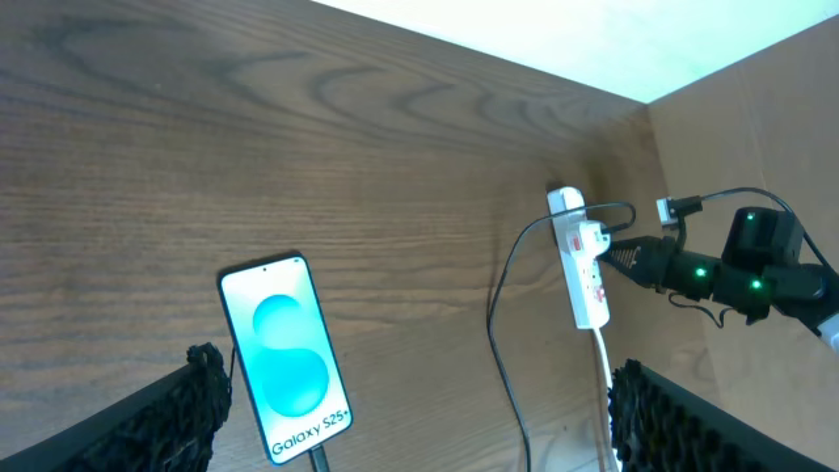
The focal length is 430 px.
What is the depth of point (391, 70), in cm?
49.8
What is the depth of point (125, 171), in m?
0.315
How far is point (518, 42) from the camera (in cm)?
60.6
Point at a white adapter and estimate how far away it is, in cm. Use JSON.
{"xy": [584, 241], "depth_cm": 57.4}
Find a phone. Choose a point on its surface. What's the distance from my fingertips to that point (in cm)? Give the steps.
Where the fingertips would meet: at (418, 387), depth ≈ 9.5 cm
Phone: at (266, 287), depth ≈ 35.2 cm
Ahead = object depth - fingertip depth = 35.2 - 9.5 = 25.7 cm
Right of the fingertips ≈ -12.8 cm
Down from the fingertips ≈ 0.9 cm
Distance = √(ahead² + right² + down²) = √(25.7² + (-12.8)² + 0.9²) = 28.7 cm
